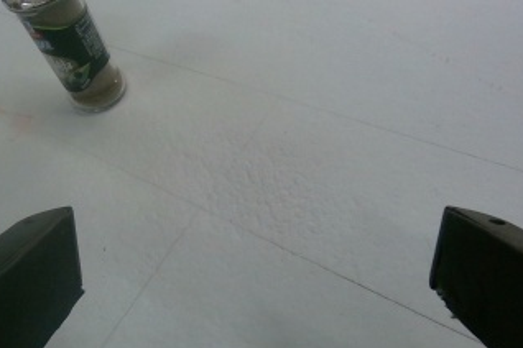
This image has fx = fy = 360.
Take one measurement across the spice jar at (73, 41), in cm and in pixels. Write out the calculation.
Real span ≈ 3.4 cm
Edge pixels: (47, 60), (94, 27)
Span in the image = √((94 - 47)² + (60 - 27)²) = 57 px
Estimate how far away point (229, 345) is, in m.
0.157
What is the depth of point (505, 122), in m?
0.195
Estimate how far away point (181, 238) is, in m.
0.187
